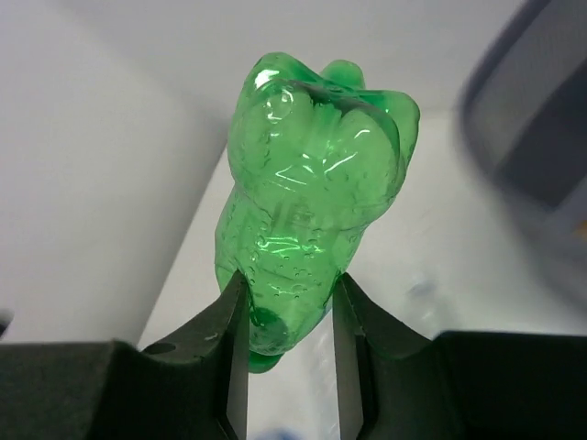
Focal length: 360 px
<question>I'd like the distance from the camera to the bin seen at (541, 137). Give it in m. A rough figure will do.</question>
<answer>roughly 0.32 metres</answer>
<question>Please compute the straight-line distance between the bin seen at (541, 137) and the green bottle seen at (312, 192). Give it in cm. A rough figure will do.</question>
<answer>roughly 31 centimetres</answer>
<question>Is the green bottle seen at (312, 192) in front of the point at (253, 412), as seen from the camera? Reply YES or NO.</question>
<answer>YES</answer>
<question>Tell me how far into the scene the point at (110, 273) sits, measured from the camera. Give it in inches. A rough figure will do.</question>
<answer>roughly 33 inches</answer>
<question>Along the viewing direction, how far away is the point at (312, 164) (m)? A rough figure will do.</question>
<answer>roughly 0.10 metres</answer>
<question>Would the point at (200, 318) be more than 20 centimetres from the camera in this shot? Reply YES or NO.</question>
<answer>NO</answer>
